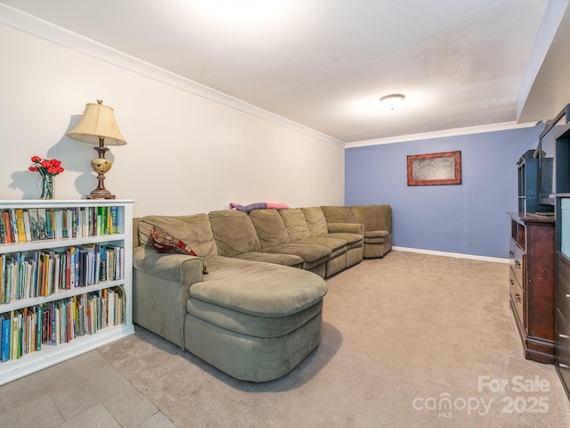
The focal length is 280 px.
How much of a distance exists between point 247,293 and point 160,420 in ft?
2.29

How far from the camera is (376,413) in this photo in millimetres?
1365

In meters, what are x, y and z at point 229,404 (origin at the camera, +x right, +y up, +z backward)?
(-0.29, -0.98, -1.43)

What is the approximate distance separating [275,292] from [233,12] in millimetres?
1829

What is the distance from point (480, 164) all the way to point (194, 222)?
15.4 ft

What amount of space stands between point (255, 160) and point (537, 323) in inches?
128

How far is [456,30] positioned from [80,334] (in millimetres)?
3480

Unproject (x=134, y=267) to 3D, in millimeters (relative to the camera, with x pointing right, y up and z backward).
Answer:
(-1192, -421, -2209)

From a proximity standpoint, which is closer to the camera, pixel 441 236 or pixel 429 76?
pixel 429 76

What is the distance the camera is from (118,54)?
2387 mm

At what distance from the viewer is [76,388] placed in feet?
5.09

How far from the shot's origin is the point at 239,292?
64.2 inches

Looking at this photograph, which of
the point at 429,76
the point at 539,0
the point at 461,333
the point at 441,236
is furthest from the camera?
the point at 441,236

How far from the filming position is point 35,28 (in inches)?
77.4

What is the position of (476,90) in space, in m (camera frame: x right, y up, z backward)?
(2.17, 1.40, -3.15)

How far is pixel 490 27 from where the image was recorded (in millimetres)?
1996

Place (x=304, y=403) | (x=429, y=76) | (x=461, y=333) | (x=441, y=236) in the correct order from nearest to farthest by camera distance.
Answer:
(x=304, y=403)
(x=461, y=333)
(x=429, y=76)
(x=441, y=236)

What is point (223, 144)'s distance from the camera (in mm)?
3408

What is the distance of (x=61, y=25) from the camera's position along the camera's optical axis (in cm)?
202

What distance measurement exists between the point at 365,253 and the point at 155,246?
3609 mm

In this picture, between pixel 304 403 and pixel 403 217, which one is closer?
pixel 304 403

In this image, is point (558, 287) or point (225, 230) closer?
point (558, 287)

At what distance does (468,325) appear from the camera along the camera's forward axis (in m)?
2.29
